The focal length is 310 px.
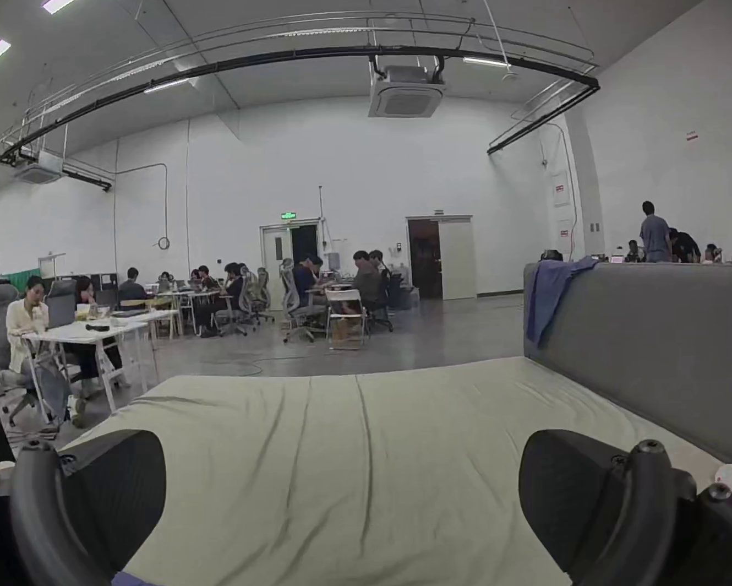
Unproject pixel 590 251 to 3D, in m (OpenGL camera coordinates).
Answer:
(5.573, 0.947, -6.473)

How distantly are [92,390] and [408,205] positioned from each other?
709.3 cm

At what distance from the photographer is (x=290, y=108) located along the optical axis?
22.715 ft

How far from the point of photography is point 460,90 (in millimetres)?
6708

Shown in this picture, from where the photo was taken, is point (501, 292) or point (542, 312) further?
point (501, 292)

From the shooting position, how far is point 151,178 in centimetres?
673.2

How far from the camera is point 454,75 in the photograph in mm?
6019

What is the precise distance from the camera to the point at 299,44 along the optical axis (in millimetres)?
4393

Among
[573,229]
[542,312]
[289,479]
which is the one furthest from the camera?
[573,229]

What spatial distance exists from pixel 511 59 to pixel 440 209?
172.07 inches

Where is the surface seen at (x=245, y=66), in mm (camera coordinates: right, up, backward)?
(-1453, 2818, -3021)

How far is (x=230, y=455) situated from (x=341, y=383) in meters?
0.70

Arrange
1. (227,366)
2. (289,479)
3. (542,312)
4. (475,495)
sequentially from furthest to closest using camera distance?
(227,366) > (542,312) > (289,479) > (475,495)

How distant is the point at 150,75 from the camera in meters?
4.09

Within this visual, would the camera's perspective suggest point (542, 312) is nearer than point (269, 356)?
Yes

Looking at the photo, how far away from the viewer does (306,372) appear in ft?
10.38

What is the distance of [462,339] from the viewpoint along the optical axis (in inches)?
162.96

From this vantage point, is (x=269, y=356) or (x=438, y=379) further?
(x=269, y=356)

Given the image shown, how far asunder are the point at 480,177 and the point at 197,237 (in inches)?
290.57

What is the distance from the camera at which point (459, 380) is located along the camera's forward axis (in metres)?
1.41

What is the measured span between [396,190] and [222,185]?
4357mm

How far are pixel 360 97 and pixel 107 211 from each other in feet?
25.45

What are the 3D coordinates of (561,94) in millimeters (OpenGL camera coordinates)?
(4956, 4780, -5782)
